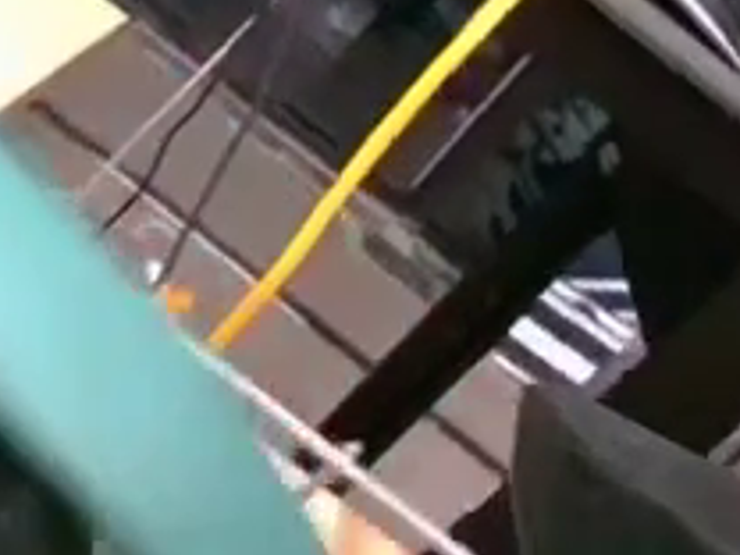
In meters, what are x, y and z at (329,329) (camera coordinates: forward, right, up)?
(2.510, -0.097, -0.110)

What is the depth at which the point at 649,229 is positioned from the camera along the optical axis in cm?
90.1

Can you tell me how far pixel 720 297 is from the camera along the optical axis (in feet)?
2.50

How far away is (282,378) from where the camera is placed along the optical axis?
221.0cm

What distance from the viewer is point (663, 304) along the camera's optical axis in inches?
32.56

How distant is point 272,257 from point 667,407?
1.85 meters

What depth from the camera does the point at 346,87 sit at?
3.47 meters

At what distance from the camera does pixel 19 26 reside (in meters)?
0.80

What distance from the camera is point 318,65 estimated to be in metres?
3.48

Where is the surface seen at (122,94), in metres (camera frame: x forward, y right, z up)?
(2.667, -0.588, 0.435)

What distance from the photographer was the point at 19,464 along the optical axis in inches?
3.18

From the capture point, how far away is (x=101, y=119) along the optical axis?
248.5 cm

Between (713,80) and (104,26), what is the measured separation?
472mm

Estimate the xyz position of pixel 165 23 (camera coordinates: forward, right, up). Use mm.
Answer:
(3173, -578, 716)
